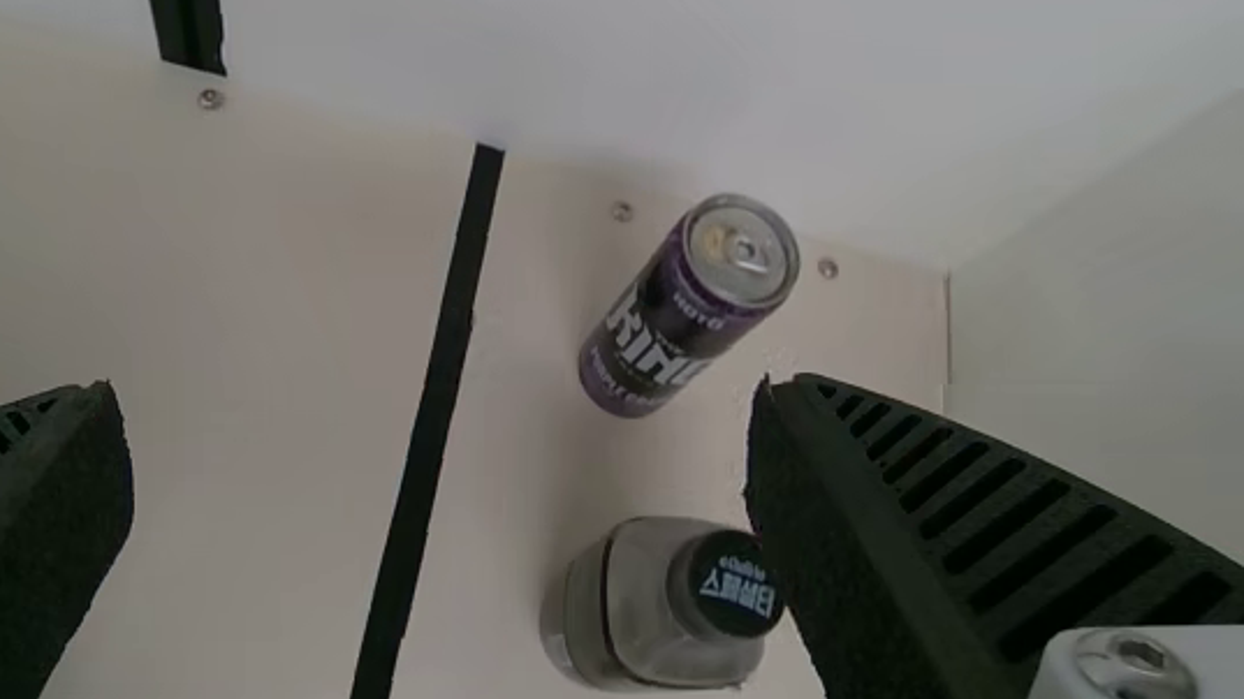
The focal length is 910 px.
- Depth to the can seen at (726,265), please.
- 39 cm
- Wider than 10 cm? I mean the can seen at (726,265). True or false?
- false
- Tell me how far into the scene the bottle seen at (670,602) sits, measured from the camera.
- 33 cm
- Could you tell me how far apart the can seen at (726,265) and the bottle seen at (670,602) really are?
- 14 cm
